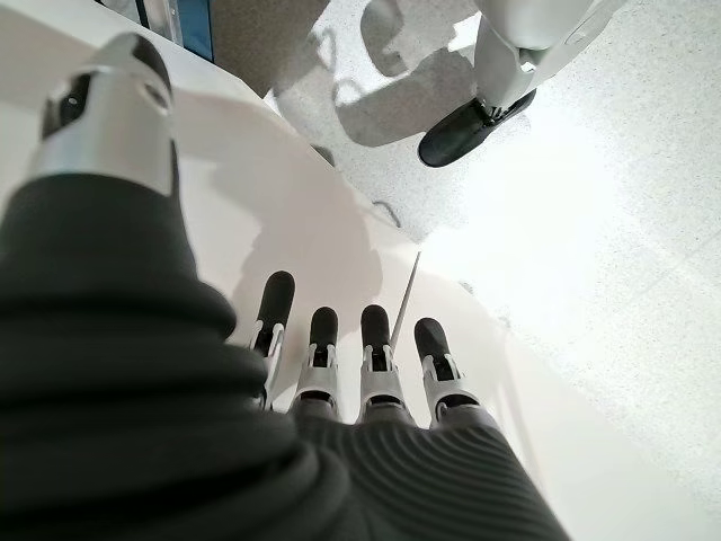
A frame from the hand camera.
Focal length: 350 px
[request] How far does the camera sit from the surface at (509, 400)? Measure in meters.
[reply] 0.309
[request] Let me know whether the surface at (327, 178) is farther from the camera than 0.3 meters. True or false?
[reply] True
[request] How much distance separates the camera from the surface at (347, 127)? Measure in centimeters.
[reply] 61.5
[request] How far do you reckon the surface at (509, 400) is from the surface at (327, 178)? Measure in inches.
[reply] 13.0
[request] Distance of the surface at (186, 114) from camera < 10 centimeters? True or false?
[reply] False
